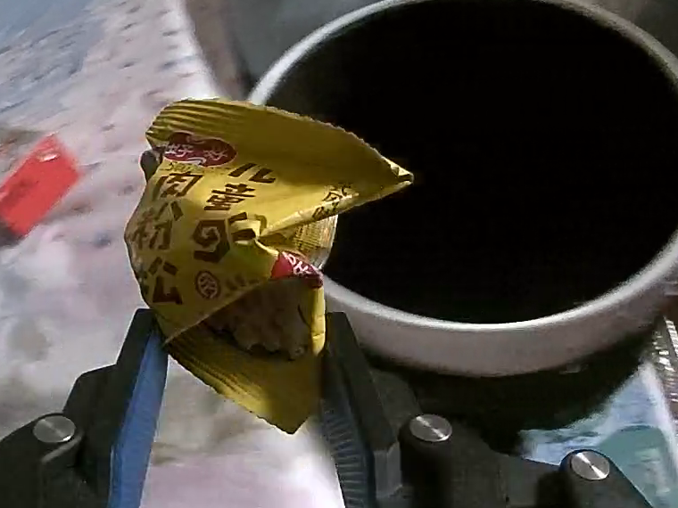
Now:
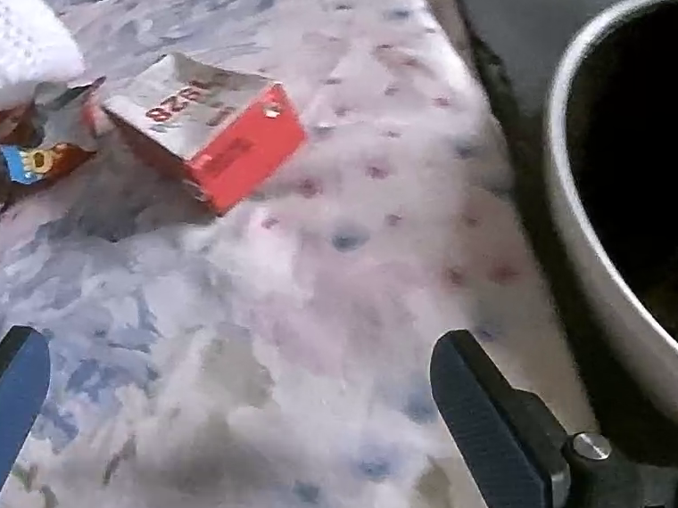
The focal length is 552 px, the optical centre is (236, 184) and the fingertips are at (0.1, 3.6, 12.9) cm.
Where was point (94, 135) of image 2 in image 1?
out of view
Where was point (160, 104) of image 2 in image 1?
out of view
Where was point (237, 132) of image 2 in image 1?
[23, 174]
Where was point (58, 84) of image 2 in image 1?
out of view
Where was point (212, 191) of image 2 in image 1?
[12, 219]
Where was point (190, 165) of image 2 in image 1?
out of view
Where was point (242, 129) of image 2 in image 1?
[26, 172]
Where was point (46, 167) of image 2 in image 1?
out of view
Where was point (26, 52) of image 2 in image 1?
out of view
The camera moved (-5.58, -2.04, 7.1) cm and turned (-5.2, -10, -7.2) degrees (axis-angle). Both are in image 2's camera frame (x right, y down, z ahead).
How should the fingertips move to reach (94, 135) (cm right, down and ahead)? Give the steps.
Match in image 1: out of view, so can't triangulate
Depth ≈ 28.2 cm
Right of the camera ≈ -7.5 cm
Down from the camera ≈ -2.5 cm
From the fingertips = (right, down, depth) - fingertips = (-7.5, -2.5, 28.2) - (0.1, 3.6, 12.9) = (-7.6, -6.1, 15.3) cm
If I closed now, would that point be between the fingertips? no
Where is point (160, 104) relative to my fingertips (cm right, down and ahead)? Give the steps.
Match in image 1: out of view, so can't triangulate
Depth ≈ 23.1 cm
Right of the camera = (x - centre x) × depth / focal length = (160 - 236) × 23.1 / 552 = -3.2 cm
Down from the camera = (y - centre y) × depth / focal length = (104 - 184) × 23.1 / 552 = -3.3 cm
From the fingertips = (right, down, depth) - fingertips = (-3.2, -3.3, 23.1) - (0.1, 3.6, 12.9) = (-3.3, -6.9, 10.2) cm
If I closed now, would that point be between the fingertips? no
